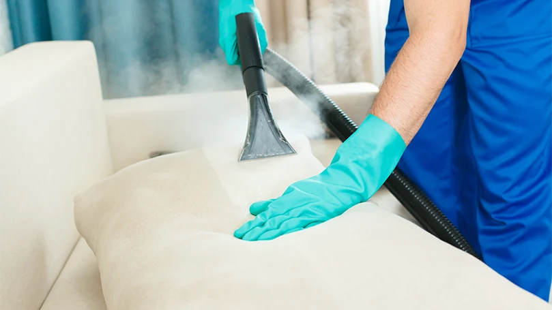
Question: I'd like the real length of the teal rubber glove seen at (331,184), please.
Answer: 0.29 meters end to end.

Question: Which is the more faraway one, the upholstery cleaning tool or the sofa backrest seen at (214,119)?
Answer: It would be the sofa backrest.

Question: What is the length of the upholstery cleaning tool at its widest or tallest, whichever is longer?
Answer: I'd guess 0.26 meters.

